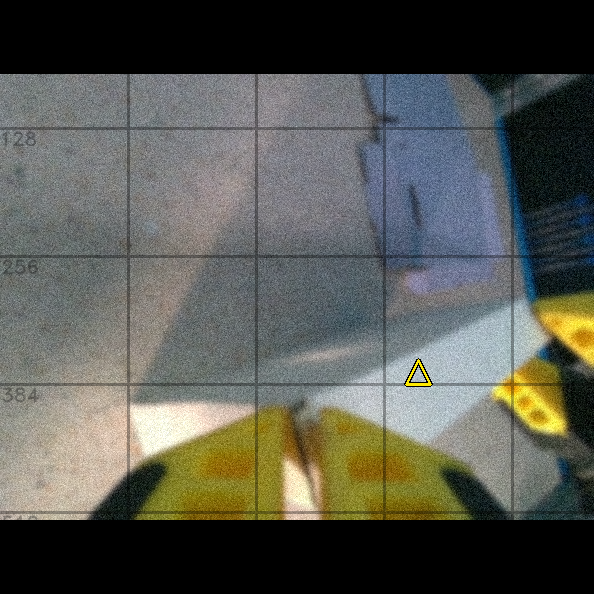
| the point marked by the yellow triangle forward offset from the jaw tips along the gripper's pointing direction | 0.040 m. |
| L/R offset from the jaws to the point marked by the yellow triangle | 0.043 m to the right. |
